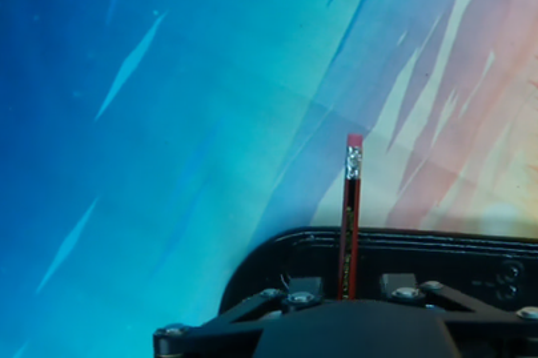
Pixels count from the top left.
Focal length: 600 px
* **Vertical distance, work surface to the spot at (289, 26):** 0.000 m
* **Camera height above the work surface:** 0.325 m
